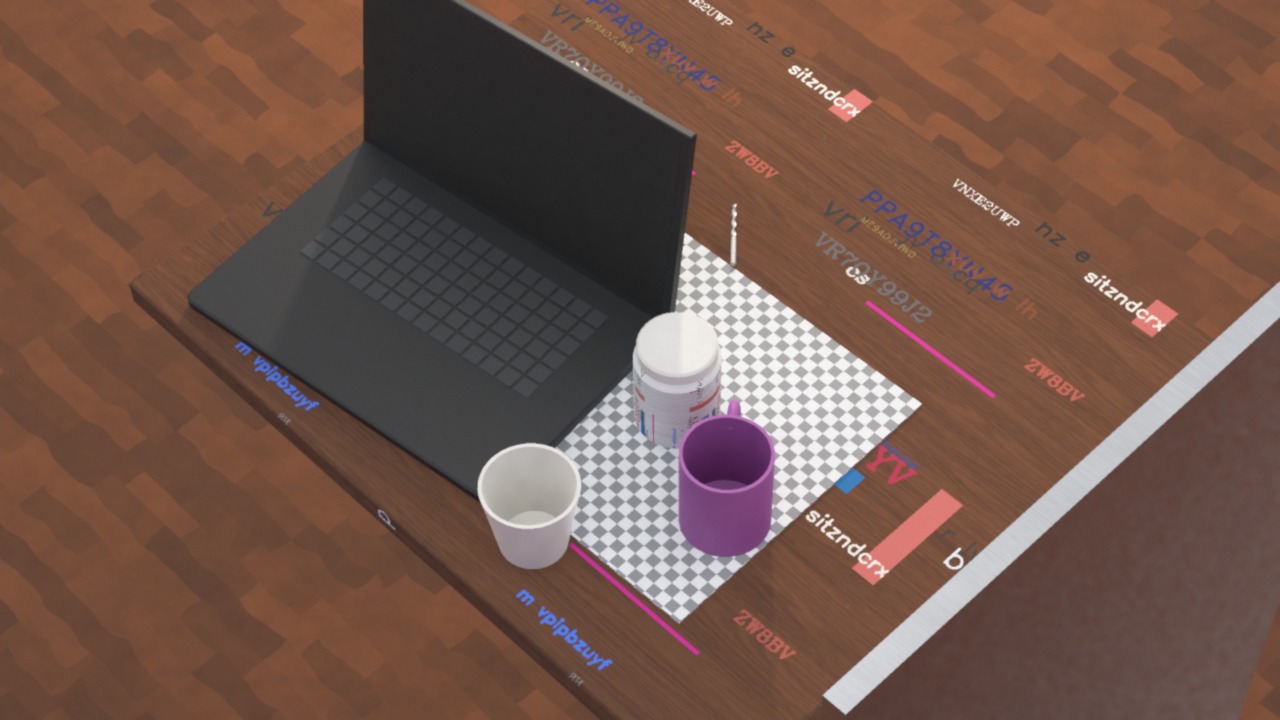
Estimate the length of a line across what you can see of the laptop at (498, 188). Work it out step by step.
Real span ~ 35.0 cm
Endpoints: (360, 421), (573, 63)
Span in pixels = sqrt((573 - 360)**2 + (421 - 63)**2) = 417 px
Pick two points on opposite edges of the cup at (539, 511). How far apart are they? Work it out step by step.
Real span ~ 9.8 cm
Endpoints: (513, 446), (558, 559)
Span in pixels = sqrt((558 - 513)**2 + (559 - 446)**2) = 122 px
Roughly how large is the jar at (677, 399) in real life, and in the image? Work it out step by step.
Real span ~ 11.6 cm
Endpoints: (677, 312), (677, 447)
Span in pixels = 447 - 312 = 135 px
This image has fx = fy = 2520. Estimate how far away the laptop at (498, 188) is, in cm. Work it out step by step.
Distance = focal length * real span / span in pixels = 2520 * 35.0 / 417 = 211.5 cm
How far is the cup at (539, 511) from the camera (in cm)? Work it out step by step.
Distance = focal length * real span / span in pixels = 2520 * 9.8 / 122 = 202.4 cm
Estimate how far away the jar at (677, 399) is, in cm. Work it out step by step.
Distance = focal length * real span / span in pixels = 2520 * 11.6 / 135 = 216.5 cm
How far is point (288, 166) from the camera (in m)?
3.329
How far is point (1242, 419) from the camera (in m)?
1.898
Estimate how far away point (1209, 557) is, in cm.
207.0
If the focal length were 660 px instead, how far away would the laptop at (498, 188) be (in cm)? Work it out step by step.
Distance = focal length * real span / span in pixels = 660 * 35.0 / 417 = 55.4 cm
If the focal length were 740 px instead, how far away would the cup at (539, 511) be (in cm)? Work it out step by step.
Distance = focal length * real span / span in pixels = 740 * 9.8 / 122 = 59.4 cm
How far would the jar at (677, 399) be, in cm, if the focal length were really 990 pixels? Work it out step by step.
Distance = focal length * real span / span in pixels = 990 * 11.6 / 135 = 85.1 cm
